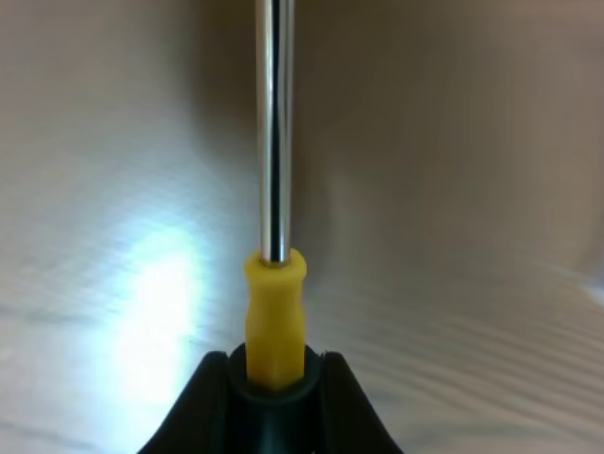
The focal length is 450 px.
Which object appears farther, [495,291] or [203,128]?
[495,291]

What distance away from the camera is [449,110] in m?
0.19

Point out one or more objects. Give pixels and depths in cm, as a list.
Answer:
- screwdriver (275, 309): 7.7 cm

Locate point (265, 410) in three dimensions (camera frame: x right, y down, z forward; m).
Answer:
(-0.006, 0.032, 0.077)

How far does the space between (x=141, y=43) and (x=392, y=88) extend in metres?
0.10

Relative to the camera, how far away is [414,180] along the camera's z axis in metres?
0.20

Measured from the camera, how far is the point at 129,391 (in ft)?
0.68

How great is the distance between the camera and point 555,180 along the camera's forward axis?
0.696 ft

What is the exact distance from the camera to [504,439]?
0.25m

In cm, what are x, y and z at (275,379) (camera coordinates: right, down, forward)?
(-0.5, 2.7, 7.8)

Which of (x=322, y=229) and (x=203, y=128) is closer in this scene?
(x=203, y=128)

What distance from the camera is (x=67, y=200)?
0.18m

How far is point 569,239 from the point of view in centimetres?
22.3

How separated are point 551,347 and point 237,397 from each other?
219mm

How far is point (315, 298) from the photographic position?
0.688ft

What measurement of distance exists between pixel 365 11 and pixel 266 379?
0.15 m

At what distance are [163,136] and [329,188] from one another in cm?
7.3

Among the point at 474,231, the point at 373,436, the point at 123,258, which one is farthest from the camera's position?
the point at 474,231
